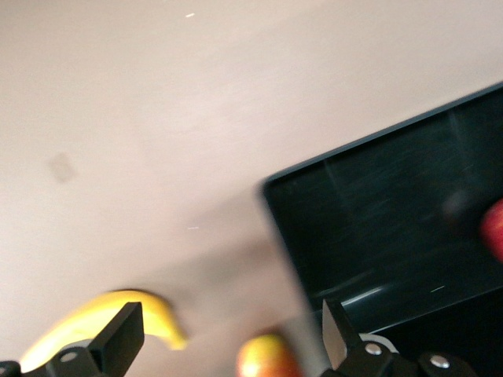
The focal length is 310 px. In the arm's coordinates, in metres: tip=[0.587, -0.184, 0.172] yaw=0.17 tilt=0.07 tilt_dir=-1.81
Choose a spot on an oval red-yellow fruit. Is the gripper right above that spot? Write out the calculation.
Oval red-yellow fruit: pixel (266, 356)
Going straight down, the gripper lands at: (249, 222)
Error right in the picture ~ 0.017 m
Error up in the picture ~ -0.139 m
Picture right, in the arm's axes = (cos(yaw), sin(yaw)) = (cos(0.17), sin(0.17)) = (0.986, 0.169)
Picture up, in the arm's axes = (-sin(yaw), cos(yaw)) = (-0.169, 0.986)
Move = error right * picture right + error up * picture up = 0.017 * (0.986, 0.169) + (-0.139) * (-0.169, 0.986) = (0.040, -0.134) m
Target = tip + move = (0.587, -0.184) + (0.040, -0.134) = (0.627, -0.318) m
Length of the move = sqrt(0.040**2 + (-0.134)**2) = 0.140 m
Lined up (within 0.02 m)? 0.140 >= 0.02, so no
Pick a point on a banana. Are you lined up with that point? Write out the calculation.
Banana: pixel (82, 325)
Going straight down, the gripper lands at: (249, 222)
Error right in the picture ~ -0.182 m
Error up in the picture ~ -0.103 m
Picture right, in the arm's axes = (cos(yaw), sin(yaw)) = (cos(0.17), sin(0.17)) = (0.986, 0.169)
Picture up, in the arm's axes = (-sin(yaw), cos(yaw)) = (-0.169, 0.986)
Move = error right * picture right + error up * picture up = -0.182 * (0.986, 0.169) + (-0.103) * (-0.169, 0.986) = (-0.162, -0.132) m
Target = tip + move = (0.587, -0.184) + (-0.162, -0.132) = (0.425, -0.316) m
Length of the move = sqrt((-0.162)**2 + (-0.132)**2) = 0.209 m
Lined up (within 0.02 m)? 0.209 >= 0.02, so no
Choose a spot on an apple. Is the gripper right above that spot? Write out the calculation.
Apple: pixel (491, 225)
Going straight down, the gripper lands at: (249, 222)
Error right in the picture ~ 0.263 m
Error up in the picture ~ -0.006 m
Picture right, in the arm's axes = (cos(yaw), sin(yaw)) = (cos(0.17), sin(0.17)) = (0.986, 0.169)
Picture up, in the arm's axes = (-sin(yaw), cos(yaw)) = (-0.169, 0.986)
Move = error right * picture right + error up * picture up = 0.263 * (0.986, 0.169) + (-0.006) * (-0.169, 0.986) = (0.260, 0.039) m
Target = tip + move = (0.587, -0.184) + (0.260, 0.039) = (0.847, -0.145) m
Length of the move = sqrt(0.260**2 + 0.039**2) = 0.263 m
Lined up (within 0.02 m)? 0.263 >= 0.02, so no
